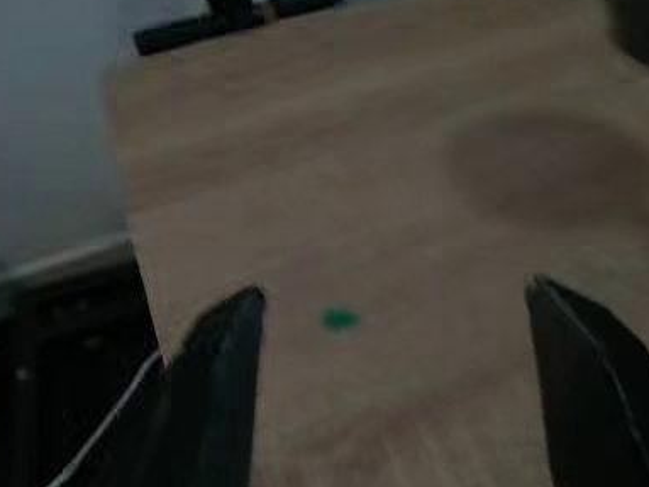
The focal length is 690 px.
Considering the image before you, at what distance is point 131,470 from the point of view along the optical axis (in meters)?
0.07

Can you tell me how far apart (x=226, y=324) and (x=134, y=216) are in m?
0.28

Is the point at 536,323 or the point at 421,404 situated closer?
the point at 536,323

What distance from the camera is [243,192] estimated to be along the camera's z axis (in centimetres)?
36.3

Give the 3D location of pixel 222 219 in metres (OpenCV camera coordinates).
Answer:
(-0.051, -0.012, 0.349)

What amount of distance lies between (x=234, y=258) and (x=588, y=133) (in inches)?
7.86

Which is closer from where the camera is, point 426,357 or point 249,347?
point 249,347

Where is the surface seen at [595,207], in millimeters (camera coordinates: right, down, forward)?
(128, -17, 322)

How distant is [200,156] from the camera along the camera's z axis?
15.34 inches

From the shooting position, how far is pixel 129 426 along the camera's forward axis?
0.08 meters

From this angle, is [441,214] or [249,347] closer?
[249,347]

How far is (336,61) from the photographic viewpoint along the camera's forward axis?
455 millimetres

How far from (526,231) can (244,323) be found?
242 millimetres

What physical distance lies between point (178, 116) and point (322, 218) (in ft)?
0.45

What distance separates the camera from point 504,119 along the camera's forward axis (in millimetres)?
385

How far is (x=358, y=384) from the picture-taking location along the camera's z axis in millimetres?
270

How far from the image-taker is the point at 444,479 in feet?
0.78

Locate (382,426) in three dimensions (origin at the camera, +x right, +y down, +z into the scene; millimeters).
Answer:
(21, 67, 256)

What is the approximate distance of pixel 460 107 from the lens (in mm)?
399

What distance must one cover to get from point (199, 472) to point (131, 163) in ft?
1.12

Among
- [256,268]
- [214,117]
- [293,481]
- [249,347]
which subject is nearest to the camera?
[249,347]

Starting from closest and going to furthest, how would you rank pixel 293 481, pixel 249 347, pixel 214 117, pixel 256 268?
pixel 249 347 → pixel 293 481 → pixel 256 268 → pixel 214 117
